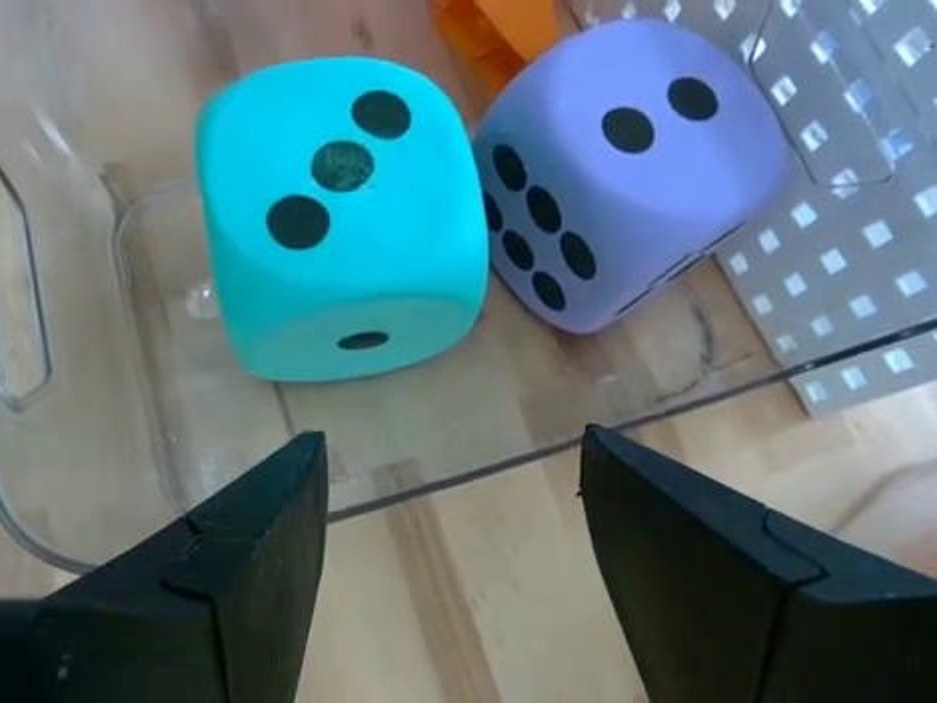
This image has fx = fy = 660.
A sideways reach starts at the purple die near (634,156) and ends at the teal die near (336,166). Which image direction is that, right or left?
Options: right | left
left
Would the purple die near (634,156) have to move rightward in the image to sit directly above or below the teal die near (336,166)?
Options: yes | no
no
